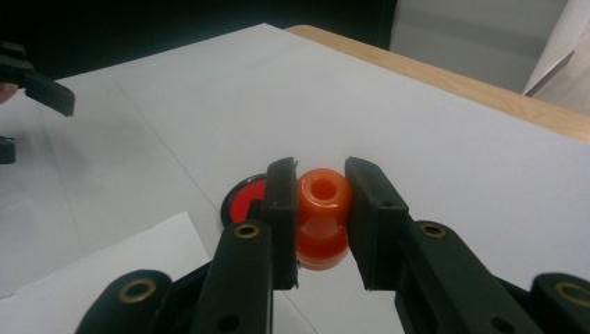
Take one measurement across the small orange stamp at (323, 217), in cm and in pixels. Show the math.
True span: about 3.2 cm
Edge pixels: (322, 269), (324, 169)
Span in pixels = sqrt((324 - 322)^2 + (269 - 169)^2) = 100 px
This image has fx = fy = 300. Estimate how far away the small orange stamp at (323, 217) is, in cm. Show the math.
Depth = focal length * true span / span in pixels = 300 * 3.2 / 100 = 9.6 cm
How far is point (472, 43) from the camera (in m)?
1.38
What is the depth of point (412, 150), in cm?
28.1
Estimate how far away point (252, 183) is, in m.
0.24
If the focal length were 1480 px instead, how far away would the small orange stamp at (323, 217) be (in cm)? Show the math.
Depth = focal length * true span / span in pixels = 1480 * 3.2 / 100 = 47.4 cm
